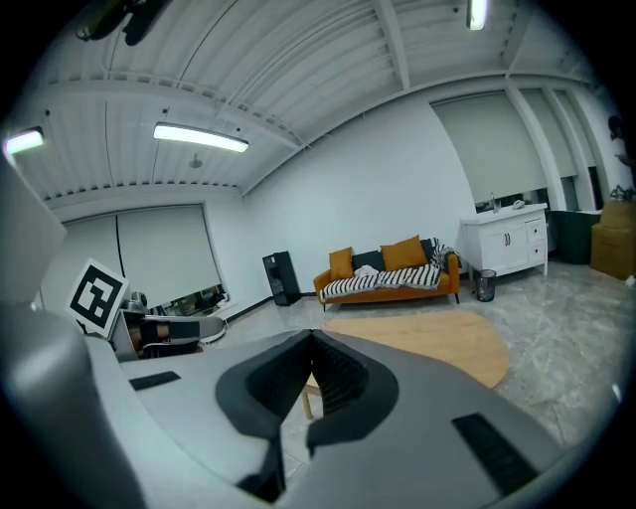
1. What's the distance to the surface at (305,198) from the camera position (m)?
2.52
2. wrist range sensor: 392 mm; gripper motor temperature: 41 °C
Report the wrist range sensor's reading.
392 mm
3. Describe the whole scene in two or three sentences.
A wide fisheye view shows a bright room with white walls, a ribbed white ceiling and a grey marble-look floor. An orange sofa with cushions and a striped throw stands against the far wall, with a white cabinet to its right and a light wooden table in front of it. The grey and black jaws of a gripper fill the foreground, and a black and white square marker is visible on the left.
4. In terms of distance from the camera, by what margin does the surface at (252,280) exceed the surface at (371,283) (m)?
1.58
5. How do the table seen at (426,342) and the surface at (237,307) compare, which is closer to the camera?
table seen at (426,342)
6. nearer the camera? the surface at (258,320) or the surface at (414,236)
surface at (414,236)
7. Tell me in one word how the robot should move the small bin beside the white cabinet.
Upright
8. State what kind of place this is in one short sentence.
It is an indoor room furnished like a living room.
